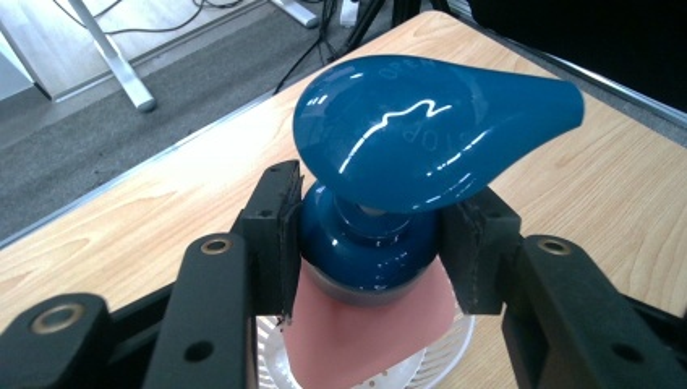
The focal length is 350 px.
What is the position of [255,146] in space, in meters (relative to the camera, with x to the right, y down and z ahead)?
(-0.093, -0.051, 0.372)

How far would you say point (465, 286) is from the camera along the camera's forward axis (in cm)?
8.6

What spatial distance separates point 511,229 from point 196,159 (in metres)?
0.346

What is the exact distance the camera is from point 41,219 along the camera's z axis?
108.5cm

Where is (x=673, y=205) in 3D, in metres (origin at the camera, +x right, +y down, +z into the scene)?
(0.303, 0.009, 0.321)

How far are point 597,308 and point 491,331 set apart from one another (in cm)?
23.9

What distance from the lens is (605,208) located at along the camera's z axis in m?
0.321

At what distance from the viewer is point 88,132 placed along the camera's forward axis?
4.139 ft

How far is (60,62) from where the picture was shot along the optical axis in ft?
4.808

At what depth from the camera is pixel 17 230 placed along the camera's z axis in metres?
1.067

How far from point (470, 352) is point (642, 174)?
0.825ft

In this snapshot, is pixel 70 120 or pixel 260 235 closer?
pixel 260 235

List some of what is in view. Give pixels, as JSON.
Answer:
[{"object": "pink bottle", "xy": [365, 336]}]

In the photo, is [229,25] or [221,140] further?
[229,25]

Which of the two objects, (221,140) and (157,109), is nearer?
(221,140)

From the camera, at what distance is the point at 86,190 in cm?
113.5

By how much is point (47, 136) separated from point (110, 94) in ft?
0.859

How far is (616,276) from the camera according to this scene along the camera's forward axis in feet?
0.945
